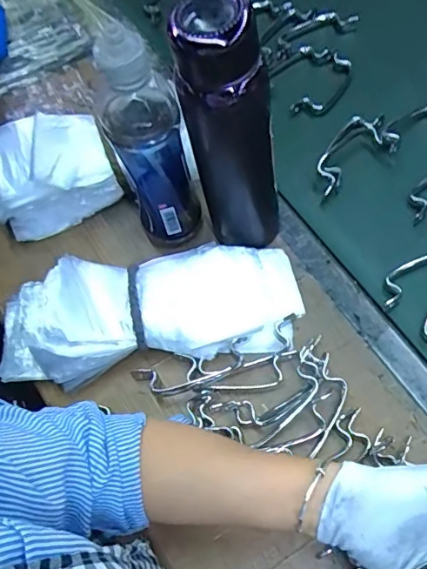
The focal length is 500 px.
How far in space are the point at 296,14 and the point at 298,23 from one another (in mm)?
16

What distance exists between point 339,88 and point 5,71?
461 mm

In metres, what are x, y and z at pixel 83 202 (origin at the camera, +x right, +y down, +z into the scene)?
(-0.145, -0.083, 0.646)

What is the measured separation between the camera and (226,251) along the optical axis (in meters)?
0.549

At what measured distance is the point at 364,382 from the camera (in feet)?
1.603

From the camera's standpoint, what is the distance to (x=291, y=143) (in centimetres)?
65.5

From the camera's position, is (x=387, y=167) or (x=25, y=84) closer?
(x=387, y=167)

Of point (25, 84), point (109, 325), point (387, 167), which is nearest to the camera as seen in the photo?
point (109, 325)

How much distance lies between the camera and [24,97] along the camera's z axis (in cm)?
80.0

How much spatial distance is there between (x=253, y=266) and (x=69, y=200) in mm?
234

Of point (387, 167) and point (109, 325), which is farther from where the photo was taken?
point (387, 167)

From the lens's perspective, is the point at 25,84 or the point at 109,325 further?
the point at 25,84

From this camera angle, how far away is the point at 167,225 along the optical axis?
58.0cm

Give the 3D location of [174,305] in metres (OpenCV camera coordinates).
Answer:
(-0.037, 0.030, 0.536)

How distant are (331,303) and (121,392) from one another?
0.247m

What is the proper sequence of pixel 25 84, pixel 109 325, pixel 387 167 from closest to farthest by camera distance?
pixel 109 325 < pixel 387 167 < pixel 25 84

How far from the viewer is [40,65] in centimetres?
82.8

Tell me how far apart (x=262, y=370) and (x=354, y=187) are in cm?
25.8

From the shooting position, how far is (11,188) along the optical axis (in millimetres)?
622

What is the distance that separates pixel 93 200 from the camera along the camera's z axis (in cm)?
64.8

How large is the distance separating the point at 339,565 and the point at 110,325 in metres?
0.328

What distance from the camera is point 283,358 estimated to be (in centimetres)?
50.8

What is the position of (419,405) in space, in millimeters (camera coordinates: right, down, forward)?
(209, 123, 467)
